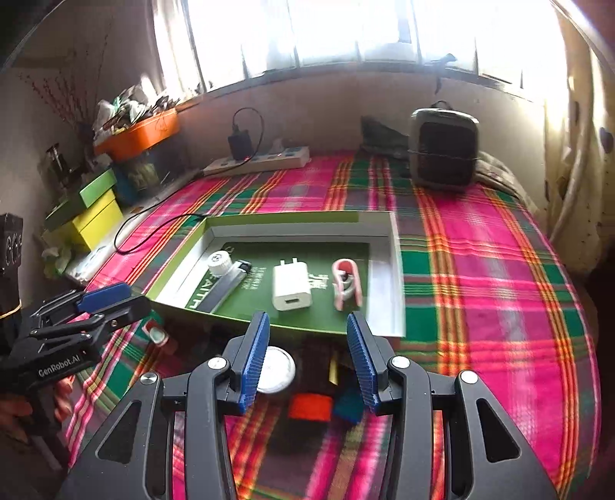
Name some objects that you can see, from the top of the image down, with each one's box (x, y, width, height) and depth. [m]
orange plastic basket: [94, 108, 86, 54]; 0.434 m
black portable speaker: [409, 108, 70, 83]; 0.283 m
white power strip: [203, 147, 107, 30]; 0.460 m
green cardboard box: [146, 212, 259, 126]; 0.264 m
white bottle cap: [206, 250, 27, 27]; 0.250 m
white charger adapter: [272, 258, 40, 53]; 0.203 m
white round lid: [257, 346, 39, 48]; 0.142 m

